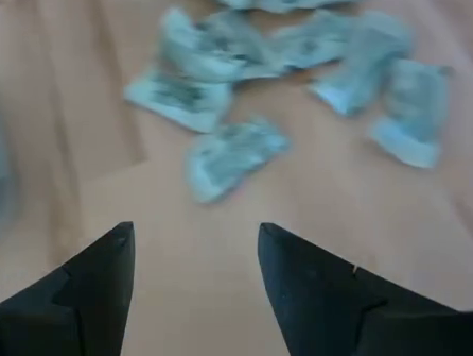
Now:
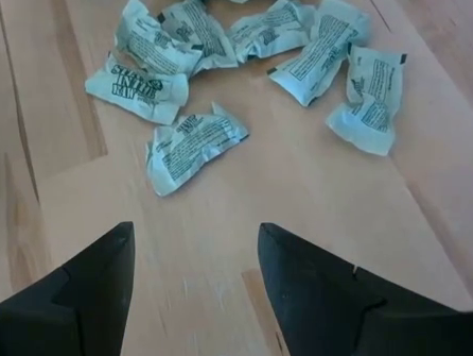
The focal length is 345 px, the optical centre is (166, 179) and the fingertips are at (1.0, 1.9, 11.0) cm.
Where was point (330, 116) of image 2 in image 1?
[372, 127]
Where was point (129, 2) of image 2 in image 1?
[170, 13]
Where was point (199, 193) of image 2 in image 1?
[239, 199]
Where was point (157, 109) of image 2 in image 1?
[198, 117]
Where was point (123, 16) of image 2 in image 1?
[163, 25]
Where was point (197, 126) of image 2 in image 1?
[238, 135]
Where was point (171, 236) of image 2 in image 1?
[211, 240]
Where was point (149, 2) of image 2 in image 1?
[188, 10]
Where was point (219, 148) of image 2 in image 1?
[260, 156]
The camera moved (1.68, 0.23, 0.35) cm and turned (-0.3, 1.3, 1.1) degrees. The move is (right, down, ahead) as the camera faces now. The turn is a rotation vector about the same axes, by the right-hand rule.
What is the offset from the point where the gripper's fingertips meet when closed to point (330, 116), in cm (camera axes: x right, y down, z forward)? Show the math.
In image 1: (372, 127)
Lens distortion: small
With the camera's turn undone = (372, 127) rotated by (0.3, -1.3, -1.1) degrees = (361, 122)
Disparity in x = 361 - 330 = 31 px
Pixels from centre = 361 - 166 = 195 px
Depth = (focal length * move right - pixels from centre * move ahead) / disparity = (345 * 1.68 - 195 * 0.35) / 31 = (579.6 - 68.25) / 31 = 511.35 / 31 = 16.5 cm
Right of the camera = (x - centre x) * depth / focal length = (330 - 166) * 16.5 / 345 = 7.8 cm
Down from the camera = (y - centre y) * depth / focal length = (116 - 179) * 16.5 / 345 = -3.0 cm
Offset = (right, down, depth) - fingertips = (7.8, -3.0, 16.5) - (1.0, 1.9, 11.0) = (6.8, -4.9, 5.5) cm
Between the fingers? no
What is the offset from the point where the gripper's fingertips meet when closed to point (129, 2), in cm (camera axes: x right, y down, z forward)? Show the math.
In image 1: (170, 13)
Lens distortion: small
With the camera's turn undone = (170, 13) rotated by (0.3, -1.3, -1.1) degrees = (159, 11)
Disparity in x = 159 - 129 = 30 px
Pixels from centre = 159 - 166 = -7 px
Depth = (focal length * move right - pixels from centre * move ahead) / disparity = (345 * 1.68 - (-7) * 0.35) / 30 = (579.6 - (-2.45)) / 30 = 582.05 / 30 = 19.4 cm
Right of the camera = (x - centre x) * depth / focal length = (129 - 166) * 19.4 / 345 = -2.1 cm
Down from the camera = (y - centre y) * depth / focal length = (2 - 179) * 19.4 / 345 = -10.0 cm
Offset = (right, down, depth) - fingertips = (-2.1, -10.0, 19.4) - (1.0, 1.9, 11.0) = (-3.1, -11.9, 8.4) cm
Between the fingers? no
